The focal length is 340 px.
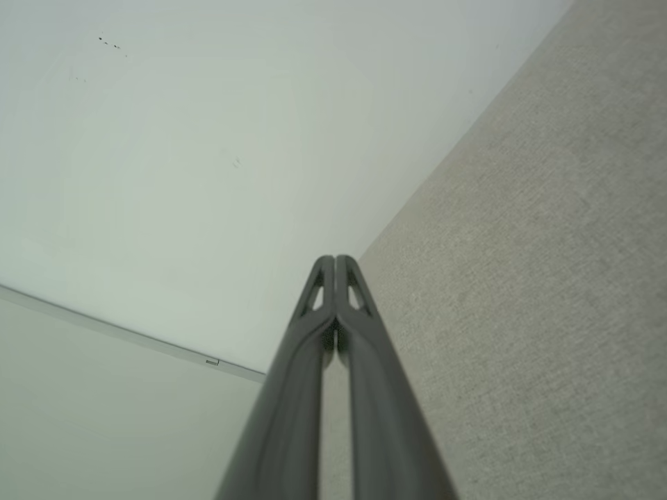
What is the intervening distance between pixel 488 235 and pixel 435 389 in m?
0.12

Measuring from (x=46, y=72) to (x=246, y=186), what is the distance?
0.39 m

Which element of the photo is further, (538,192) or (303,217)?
(303,217)

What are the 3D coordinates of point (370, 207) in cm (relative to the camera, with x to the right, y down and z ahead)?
(7.3, -8.3, 67.0)

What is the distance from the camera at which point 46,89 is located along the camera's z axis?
583 mm

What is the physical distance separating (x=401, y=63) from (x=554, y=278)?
436 mm

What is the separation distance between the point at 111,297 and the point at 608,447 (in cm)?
104.2

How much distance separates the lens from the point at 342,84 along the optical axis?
54.0 cm

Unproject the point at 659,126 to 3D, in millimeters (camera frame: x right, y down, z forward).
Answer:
(179, -68, 181)

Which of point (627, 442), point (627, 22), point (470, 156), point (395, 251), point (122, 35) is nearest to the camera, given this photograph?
point (627, 442)

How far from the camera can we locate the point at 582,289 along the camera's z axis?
0.18 meters

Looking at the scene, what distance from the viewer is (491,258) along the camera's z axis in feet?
0.83

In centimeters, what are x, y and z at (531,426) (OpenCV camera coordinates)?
(10.5, 9.4, 18.0)

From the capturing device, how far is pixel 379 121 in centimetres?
56.8

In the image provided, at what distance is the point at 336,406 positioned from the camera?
0.38 metres

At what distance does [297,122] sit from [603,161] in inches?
18.53

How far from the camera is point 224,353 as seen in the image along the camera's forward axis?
1024mm

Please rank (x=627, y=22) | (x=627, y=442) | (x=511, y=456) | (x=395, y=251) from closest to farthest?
(x=627, y=442)
(x=511, y=456)
(x=627, y=22)
(x=395, y=251)

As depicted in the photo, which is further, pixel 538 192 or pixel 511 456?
pixel 538 192

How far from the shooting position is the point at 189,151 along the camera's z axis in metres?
0.63

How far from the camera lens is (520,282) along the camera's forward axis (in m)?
0.22

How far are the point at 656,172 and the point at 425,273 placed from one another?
184 mm
